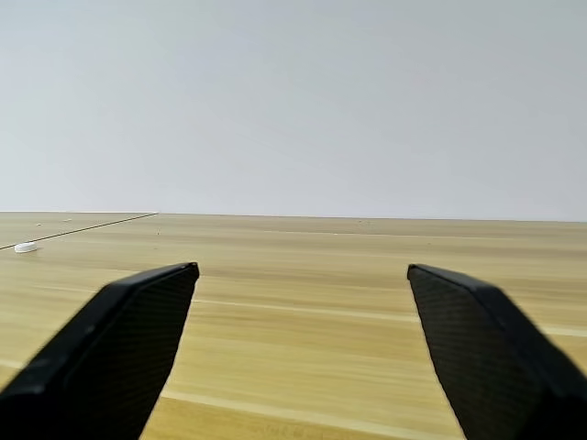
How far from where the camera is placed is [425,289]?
8.7 cm

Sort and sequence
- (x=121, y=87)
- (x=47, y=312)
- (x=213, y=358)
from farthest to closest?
1. (x=121, y=87)
2. (x=47, y=312)
3. (x=213, y=358)

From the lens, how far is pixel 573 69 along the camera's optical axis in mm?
435

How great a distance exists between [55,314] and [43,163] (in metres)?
0.601

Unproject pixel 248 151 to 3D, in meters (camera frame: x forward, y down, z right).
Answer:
(0.554, -0.174, -0.100)

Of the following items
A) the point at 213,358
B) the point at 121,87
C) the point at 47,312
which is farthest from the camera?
the point at 121,87

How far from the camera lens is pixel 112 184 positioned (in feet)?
2.071

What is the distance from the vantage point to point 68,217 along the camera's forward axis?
0.632 m

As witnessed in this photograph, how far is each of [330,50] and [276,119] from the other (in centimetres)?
14.6

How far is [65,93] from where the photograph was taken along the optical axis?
0.587 metres

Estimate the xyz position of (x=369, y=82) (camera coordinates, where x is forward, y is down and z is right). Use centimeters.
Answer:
(48.4, -27.1, 12.4)

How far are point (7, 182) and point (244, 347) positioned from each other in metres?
0.859

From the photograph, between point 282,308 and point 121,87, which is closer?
point 282,308

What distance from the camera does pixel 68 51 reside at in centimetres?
55.9

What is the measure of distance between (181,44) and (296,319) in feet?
1.823

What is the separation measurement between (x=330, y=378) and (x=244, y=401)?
5.3cm

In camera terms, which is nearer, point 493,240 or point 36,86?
point 493,240

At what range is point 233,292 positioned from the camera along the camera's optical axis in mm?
282

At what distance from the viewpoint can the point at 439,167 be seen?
51.0 cm

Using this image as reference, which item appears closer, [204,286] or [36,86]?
[204,286]

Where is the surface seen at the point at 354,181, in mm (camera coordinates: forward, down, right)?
(541, -111, 111)

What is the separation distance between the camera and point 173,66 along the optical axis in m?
0.529

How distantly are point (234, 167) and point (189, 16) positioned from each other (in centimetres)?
27.2
